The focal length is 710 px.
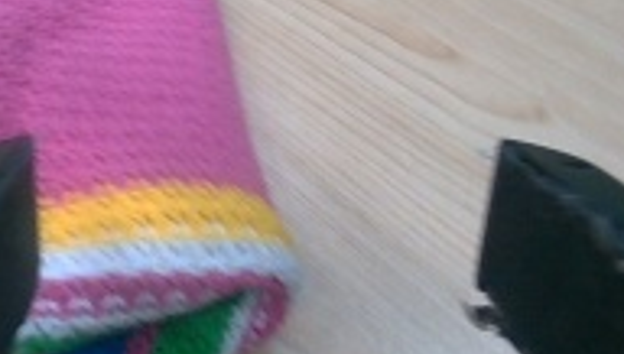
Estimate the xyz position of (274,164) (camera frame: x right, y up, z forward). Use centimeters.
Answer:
(-1.2, 0.4, 20.6)

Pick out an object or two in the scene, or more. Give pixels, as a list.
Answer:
- striped knit cloth (50, 238)

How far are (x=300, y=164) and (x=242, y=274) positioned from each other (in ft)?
0.225

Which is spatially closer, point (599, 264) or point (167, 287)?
point (599, 264)

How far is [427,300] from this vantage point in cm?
19.7

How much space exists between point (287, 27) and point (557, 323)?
6.36 inches

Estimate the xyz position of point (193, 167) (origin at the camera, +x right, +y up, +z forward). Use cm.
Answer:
(-2.7, 0.2, 15.5)

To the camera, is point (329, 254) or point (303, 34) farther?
point (303, 34)

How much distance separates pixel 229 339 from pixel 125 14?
91 mm

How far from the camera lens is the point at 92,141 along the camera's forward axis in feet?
0.508

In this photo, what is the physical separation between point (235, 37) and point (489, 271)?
0.469 ft

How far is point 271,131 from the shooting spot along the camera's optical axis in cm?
21.1

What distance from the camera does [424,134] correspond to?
22.3cm

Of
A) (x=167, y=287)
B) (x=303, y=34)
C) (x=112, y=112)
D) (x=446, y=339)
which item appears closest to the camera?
(x=167, y=287)

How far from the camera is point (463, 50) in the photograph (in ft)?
0.800

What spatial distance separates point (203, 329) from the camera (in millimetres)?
150

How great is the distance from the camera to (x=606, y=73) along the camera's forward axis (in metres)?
0.253

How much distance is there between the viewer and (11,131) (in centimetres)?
14.8
